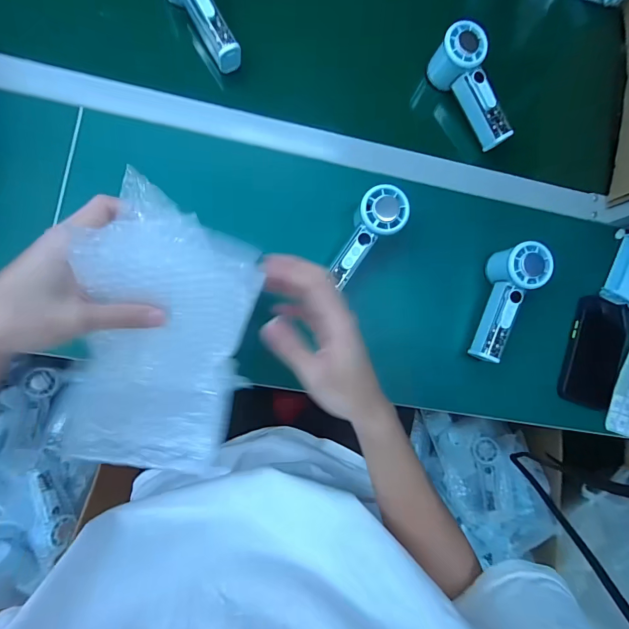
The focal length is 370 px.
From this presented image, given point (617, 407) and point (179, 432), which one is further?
point (617, 407)

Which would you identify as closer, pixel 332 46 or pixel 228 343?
pixel 228 343

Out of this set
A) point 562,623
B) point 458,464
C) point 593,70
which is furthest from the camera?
point 458,464

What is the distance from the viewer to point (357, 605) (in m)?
0.26

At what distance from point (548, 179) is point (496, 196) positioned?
0.10 meters

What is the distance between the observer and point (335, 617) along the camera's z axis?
249 mm

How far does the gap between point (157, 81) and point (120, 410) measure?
596mm

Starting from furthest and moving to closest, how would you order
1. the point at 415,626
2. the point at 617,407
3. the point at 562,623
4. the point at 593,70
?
the point at 593,70 → the point at 617,407 → the point at 562,623 → the point at 415,626

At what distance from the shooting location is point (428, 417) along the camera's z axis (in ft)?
2.81

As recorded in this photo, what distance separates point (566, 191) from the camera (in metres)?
0.56

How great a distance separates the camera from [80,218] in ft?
0.85

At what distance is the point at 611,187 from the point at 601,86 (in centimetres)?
17.3

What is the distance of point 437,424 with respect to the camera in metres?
0.84

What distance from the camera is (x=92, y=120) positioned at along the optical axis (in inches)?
17.90

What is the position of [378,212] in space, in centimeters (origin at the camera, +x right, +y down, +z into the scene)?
(7.5, -11.9, 42.9)

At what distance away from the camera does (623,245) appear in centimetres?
52.8

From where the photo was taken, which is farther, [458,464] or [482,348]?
[458,464]

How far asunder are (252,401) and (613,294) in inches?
21.30

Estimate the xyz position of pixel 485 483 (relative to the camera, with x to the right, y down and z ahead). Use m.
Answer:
(0.370, 0.366, 0.802)

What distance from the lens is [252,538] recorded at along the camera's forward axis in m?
0.33

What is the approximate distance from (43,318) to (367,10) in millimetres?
735

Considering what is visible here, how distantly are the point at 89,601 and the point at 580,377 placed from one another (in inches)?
23.21

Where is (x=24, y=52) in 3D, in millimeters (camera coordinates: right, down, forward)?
(-408, -368, 516)
